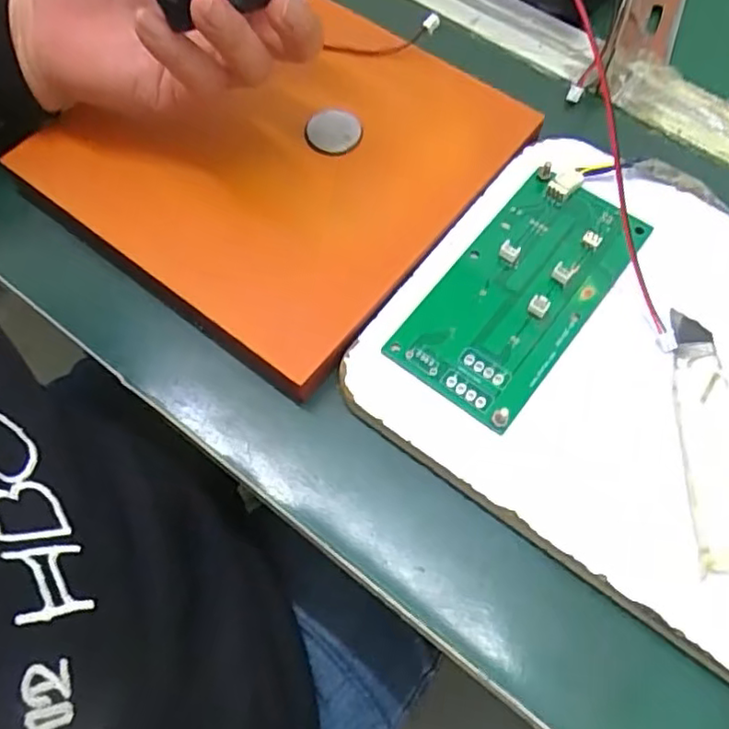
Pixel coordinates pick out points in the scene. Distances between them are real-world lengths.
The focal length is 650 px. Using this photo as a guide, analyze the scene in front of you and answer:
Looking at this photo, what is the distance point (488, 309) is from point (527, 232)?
5.0 cm

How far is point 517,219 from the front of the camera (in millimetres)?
323

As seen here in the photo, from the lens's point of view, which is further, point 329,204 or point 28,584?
point 329,204

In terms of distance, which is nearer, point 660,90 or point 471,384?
point 471,384

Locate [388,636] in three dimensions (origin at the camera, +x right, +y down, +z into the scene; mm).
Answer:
(15, 171, 411)

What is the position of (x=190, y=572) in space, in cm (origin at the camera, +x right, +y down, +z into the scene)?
(-8.1, 9.7, 30.5)

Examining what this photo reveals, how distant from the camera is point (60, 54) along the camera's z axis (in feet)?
0.98

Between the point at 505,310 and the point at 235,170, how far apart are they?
0.15m

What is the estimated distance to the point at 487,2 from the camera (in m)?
0.42

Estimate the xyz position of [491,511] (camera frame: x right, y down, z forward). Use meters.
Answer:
(0.053, 0.062, 0.274)

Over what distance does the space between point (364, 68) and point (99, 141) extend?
148mm

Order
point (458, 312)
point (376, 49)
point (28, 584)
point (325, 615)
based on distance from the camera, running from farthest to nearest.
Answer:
point (325, 615), point (376, 49), point (458, 312), point (28, 584)

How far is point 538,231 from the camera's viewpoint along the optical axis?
31.8 cm

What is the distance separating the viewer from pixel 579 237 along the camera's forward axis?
315 mm

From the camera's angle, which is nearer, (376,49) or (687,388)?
(687,388)

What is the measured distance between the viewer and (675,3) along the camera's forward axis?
414 mm

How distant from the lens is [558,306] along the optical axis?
300 mm

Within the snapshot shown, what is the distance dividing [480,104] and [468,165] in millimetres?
47

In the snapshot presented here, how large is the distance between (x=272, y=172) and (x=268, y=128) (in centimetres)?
2.8

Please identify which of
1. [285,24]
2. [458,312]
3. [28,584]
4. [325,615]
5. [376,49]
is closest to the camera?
[28,584]

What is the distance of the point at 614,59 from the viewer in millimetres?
366

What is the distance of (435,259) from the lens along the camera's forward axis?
319 mm

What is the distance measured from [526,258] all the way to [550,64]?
0.531 ft
